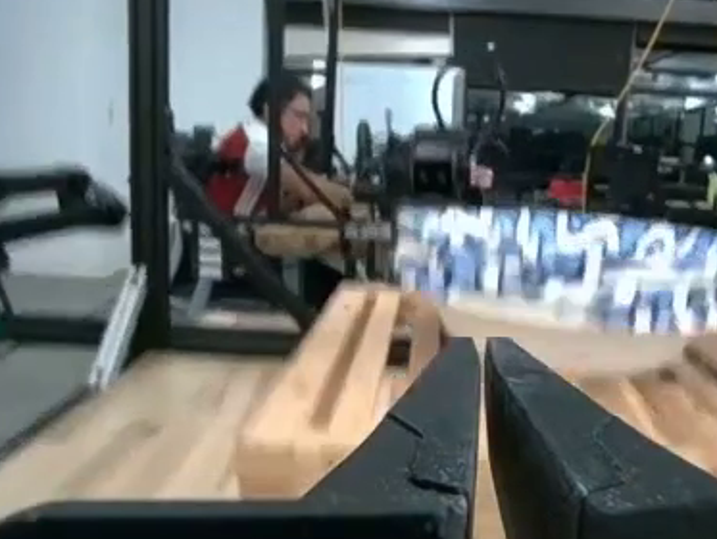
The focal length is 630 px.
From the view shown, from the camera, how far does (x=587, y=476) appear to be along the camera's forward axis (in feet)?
0.201

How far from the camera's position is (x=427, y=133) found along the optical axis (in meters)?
0.648

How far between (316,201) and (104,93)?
260.5 cm

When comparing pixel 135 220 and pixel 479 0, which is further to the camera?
pixel 479 0

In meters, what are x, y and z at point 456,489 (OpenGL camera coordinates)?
(0.010, -0.021, -0.060)

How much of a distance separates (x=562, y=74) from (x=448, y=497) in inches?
211.00

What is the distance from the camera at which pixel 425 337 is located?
1.141ft

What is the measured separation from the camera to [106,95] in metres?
4.238

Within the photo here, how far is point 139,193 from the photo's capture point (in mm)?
781

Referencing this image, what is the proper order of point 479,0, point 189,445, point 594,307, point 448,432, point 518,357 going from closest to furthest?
point 448,432 < point 518,357 < point 594,307 < point 189,445 < point 479,0

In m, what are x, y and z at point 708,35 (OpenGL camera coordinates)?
(2.824, 1.891, -4.730)

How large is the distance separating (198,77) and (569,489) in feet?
13.669

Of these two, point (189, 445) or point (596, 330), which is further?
point (189, 445)

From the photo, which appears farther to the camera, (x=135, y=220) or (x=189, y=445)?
(x=135, y=220)

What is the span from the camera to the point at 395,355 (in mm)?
330

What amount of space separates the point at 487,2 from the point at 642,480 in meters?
5.443

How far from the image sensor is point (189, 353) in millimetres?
817

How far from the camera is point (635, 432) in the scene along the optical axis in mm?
70

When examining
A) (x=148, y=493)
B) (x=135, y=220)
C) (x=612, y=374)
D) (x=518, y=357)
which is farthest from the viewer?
(x=135, y=220)

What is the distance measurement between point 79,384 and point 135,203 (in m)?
0.218

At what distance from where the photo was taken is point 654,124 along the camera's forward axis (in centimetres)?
487.7

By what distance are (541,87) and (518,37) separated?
0.438 meters

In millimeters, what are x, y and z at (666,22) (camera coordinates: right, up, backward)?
(2481, 1997, -4769)
